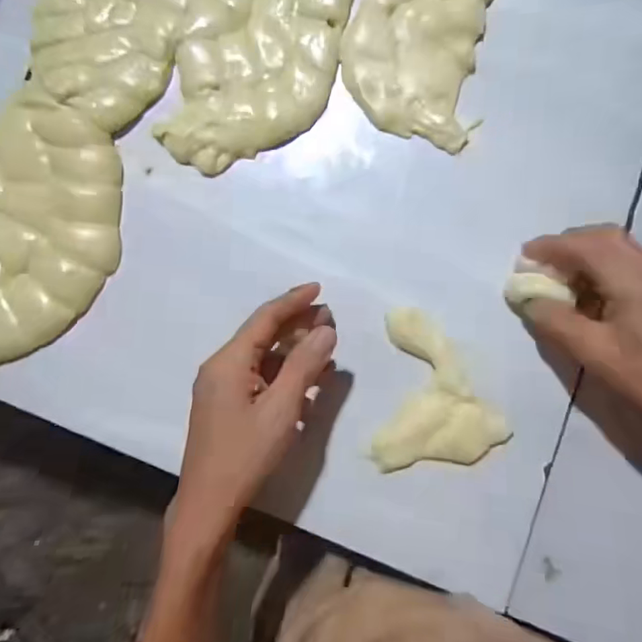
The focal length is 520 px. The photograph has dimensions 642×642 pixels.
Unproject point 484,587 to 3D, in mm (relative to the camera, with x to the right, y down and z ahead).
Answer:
(119, 186, 400)

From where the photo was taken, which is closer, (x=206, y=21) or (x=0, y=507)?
(x=206, y=21)

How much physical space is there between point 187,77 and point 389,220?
20.8cm

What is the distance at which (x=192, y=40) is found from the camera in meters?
0.40

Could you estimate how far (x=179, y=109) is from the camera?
403mm

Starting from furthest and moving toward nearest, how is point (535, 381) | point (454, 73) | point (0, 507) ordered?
point (0, 507), point (535, 381), point (454, 73)

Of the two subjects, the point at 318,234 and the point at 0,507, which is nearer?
the point at 318,234

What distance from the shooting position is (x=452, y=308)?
462mm

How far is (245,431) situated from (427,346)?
0.484 feet

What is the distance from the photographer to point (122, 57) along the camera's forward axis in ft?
1.32

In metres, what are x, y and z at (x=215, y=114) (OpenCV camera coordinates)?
(-0.084, -0.167, 0.398)

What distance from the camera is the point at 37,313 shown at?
419 mm

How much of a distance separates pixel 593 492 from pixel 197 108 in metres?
0.42

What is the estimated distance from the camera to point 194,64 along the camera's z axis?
0.40 m

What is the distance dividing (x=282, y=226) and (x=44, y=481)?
2.498ft

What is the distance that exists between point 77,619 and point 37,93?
0.66m

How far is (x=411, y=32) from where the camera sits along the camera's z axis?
38.1 centimetres

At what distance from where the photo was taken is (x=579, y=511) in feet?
1.31

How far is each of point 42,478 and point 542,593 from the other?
846mm

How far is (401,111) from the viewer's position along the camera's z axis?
386mm

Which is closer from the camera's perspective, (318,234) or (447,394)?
(447,394)

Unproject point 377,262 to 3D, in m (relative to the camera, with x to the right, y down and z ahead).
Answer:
(0.052, -0.056, 0.459)

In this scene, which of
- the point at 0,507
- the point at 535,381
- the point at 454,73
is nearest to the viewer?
the point at 454,73
